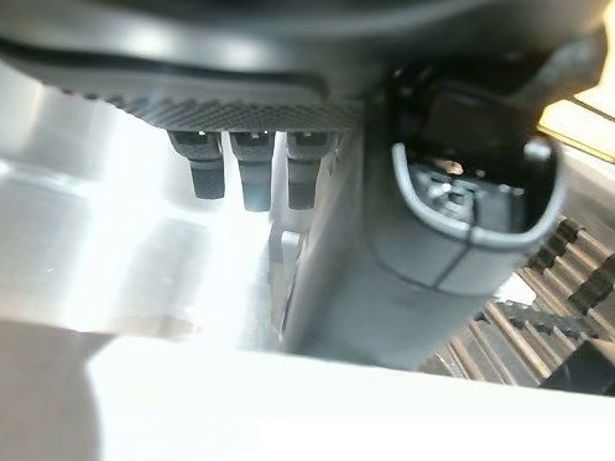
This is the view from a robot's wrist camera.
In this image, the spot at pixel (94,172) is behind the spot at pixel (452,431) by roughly 28.2 centimetres.
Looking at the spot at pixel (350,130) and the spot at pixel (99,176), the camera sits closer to the spot at pixel (350,130).
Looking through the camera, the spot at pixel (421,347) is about 8.3 centimetres away.
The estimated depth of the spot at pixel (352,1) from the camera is 5.2 centimetres.
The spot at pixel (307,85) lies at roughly 6.4 centimetres from the camera.
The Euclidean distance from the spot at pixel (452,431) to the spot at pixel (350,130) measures 5.8 centimetres.
